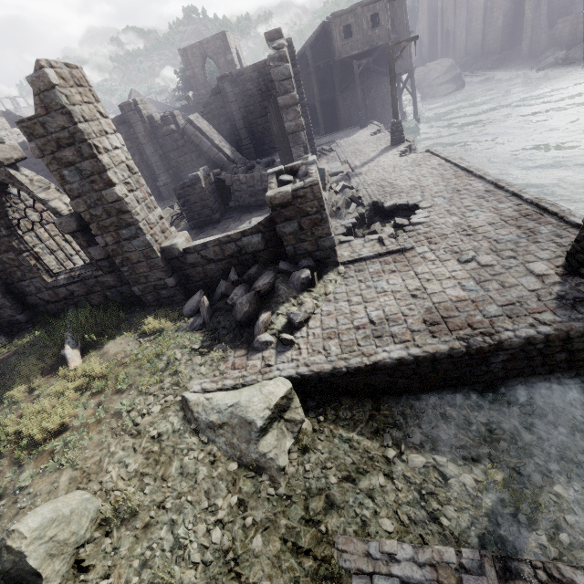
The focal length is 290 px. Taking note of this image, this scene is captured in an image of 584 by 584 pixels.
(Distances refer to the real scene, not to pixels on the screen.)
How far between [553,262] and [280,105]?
1096 cm

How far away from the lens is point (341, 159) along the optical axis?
18.0 m

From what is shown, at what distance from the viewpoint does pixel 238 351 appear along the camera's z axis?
6.48 m

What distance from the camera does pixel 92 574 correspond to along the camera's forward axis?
355cm

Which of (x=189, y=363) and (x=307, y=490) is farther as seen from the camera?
(x=189, y=363)

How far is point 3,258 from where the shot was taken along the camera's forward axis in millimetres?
8531

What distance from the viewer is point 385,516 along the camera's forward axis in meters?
4.01

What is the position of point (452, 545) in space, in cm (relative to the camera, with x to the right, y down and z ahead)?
(207, 327, 377)

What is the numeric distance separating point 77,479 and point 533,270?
29.4ft

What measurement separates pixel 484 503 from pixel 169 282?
8.29 meters

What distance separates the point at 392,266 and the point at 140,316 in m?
7.22

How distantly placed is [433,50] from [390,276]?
247 ft

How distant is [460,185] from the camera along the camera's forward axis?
1022 centimetres

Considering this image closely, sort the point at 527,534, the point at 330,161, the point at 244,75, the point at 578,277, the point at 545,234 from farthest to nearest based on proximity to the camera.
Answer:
the point at 244,75
the point at 330,161
the point at 545,234
the point at 578,277
the point at 527,534

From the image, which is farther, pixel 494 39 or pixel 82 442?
pixel 494 39

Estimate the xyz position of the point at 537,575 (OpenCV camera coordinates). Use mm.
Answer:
(2576, 2968, 3059)

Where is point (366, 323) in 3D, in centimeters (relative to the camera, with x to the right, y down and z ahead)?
(154, 65, 606)

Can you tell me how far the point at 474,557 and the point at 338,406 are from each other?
257 centimetres

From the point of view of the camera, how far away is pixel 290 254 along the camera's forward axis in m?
7.89

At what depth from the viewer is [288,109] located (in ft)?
39.8

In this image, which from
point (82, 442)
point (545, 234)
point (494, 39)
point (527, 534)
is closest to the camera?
point (527, 534)

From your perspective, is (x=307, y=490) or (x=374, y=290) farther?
(x=374, y=290)

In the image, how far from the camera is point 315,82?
94.5 ft
